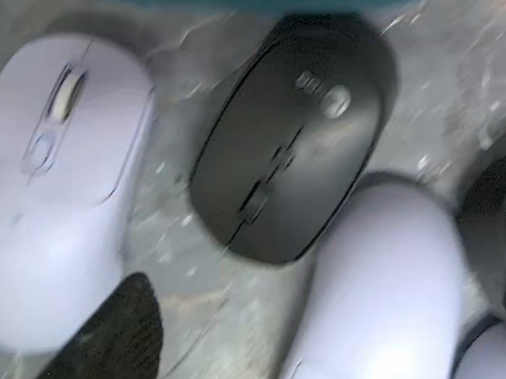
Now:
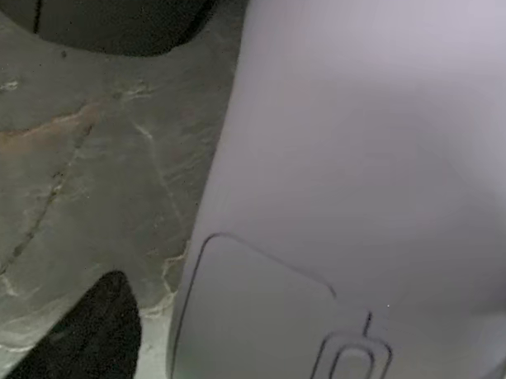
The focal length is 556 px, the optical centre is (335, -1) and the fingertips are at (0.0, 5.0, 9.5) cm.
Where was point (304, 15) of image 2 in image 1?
[349, 256]
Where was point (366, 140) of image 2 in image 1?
[376, 321]
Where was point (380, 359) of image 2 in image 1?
out of view
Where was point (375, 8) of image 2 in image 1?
[383, 260]
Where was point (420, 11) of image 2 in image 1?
[402, 264]
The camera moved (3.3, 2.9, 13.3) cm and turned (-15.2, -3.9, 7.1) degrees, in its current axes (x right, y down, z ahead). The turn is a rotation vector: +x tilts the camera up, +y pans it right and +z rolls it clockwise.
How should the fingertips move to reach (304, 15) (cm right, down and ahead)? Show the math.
Same point in image 1: (349, 256)
Lens distortion: small
Corrected for the turn = (349, 256) rotated by (15.2, 3.9, -7.1) degrees = (405, 89)
Parallax in x = 405 - 304 = 101 px
Pixels from centre = 405 - 335 = 70 px
Depth = (focal length * move right - pixels from centre * move ahead) / parallax = (556 * 3.3 - 70 * 13.3) / 101 = (1834.8 - 931) / 101 = 903.8 / 101 = 8.9 cm
Right of the camera = (x - centre x) * depth / focal length = (304 - 335) * 8.9 / 556 = -0.5 cm
Down from the camera = (y - centre y) * depth / focal length = (15 - (-1)) * 8.9 / 556 = 0.3 cm
Offset = (right, down, depth) - fingertips = (-0.5, 0.3, 8.9) - (0.0, 5.0, 9.5) = (-0.5, -4.7, -0.6) cm
Between the fingers? no
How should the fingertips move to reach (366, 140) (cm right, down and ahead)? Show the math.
Same point in image 1: (376, 321)
Lens distortion: small
Corrected for the turn = (376, 321) rotated by (15.2, 3.9, -7.1) degrees = (435, 140)
Parallax in x = 435 - 366 = 69 px
Pixels from centre = 435 - 335 = 100 px
Depth = (focal length * move right - pixels from centre * move ahead) / parallax = (556 * 3.3 - 100 * 13.3) / 69 = (1834.8 - 1330) / 69 = 504.8 / 69 = 7.3 cm
Right of the camera = (x - centre x) * depth / focal length = (366 - 335) * 7.3 / 556 = 0.4 cm
Down from the camera = (y - centre y) * depth / focal length = (140 - (-1)) * 7.3 / 556 = 1.9 cm
Offset = (right, down, depth) - fingertips = (0.4, 1.9, 7.3) - (0.0, 5.0, 9.5) = (0.4, -3.1, -2.2) cm
Between the fingers? no
